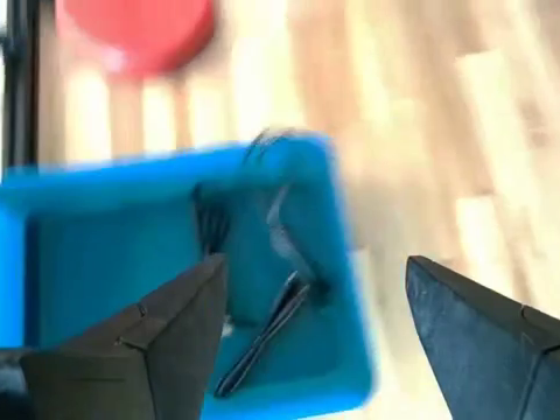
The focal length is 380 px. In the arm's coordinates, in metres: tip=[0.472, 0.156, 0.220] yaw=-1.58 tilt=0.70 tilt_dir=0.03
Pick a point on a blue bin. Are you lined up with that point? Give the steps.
Blue bin: at (84, 238)
Where the gripper would land if it went straight down: (315, 325)
Offset right in the image ≈ -0.193 m
Offset up in the image ≈ 0.070 m
Image right, in the arm's axes = (cos(yaw), sin(yaw)) = (cos(-1.58), sin(-1.58)) = (-0.009, -1.000)
Image up, in the arm's axes = (-sin(yaw), cos(yaw)) = (1.000, -0.009)
Move = offset right × image right + offset up × image up = -0.193 × (-0.009, -1.000) + 0.070 × (1.000, -0.009) = (0.072, 0.192) m
New position = tip + move = (0.472, 0.156) + (0.072, 0.192) = (0.544, 0.348) m
Distance to move = √(0.072² + 0.192²) = 0.205 m
Lined up (within 0.02 m)? 0.205 ≥ 0.02, so no
